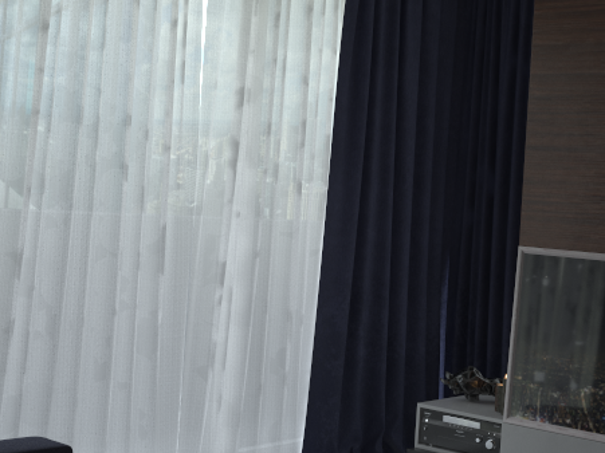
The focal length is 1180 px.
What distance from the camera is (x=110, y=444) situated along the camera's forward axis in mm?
4793

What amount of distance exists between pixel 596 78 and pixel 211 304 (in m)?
1.85

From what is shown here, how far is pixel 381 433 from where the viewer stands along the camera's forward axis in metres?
6.16

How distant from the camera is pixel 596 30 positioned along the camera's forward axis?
463cm

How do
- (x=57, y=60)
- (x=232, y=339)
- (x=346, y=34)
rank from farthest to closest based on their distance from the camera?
(x=346, y=34)
(x=232, y=339)
(x=57, y=60)

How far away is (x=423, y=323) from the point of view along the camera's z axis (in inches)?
252

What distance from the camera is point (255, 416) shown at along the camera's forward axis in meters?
5.43

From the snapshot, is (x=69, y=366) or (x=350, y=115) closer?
(x=69, y=366)

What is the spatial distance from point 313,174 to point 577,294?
4.95 ft

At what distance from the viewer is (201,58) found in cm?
532

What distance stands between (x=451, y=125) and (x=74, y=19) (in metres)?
2.77

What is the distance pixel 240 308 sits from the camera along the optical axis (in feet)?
17.5

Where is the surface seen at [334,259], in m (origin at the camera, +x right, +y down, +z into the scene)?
(0.16, 0.16, 5.83)

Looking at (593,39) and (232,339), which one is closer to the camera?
(593,39)

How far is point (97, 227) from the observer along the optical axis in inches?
183

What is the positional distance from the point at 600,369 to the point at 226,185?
5.62 ft

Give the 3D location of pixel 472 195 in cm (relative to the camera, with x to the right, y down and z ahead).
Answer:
(93, -18, 659)

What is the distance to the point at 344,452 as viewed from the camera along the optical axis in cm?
605

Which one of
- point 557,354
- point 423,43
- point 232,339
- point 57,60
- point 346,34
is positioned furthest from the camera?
point 423,43

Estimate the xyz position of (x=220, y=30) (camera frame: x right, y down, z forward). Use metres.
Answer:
(-0.35, -0.85, 5.08)

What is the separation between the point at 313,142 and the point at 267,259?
622 mm

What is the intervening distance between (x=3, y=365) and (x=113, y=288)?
1.91 ft
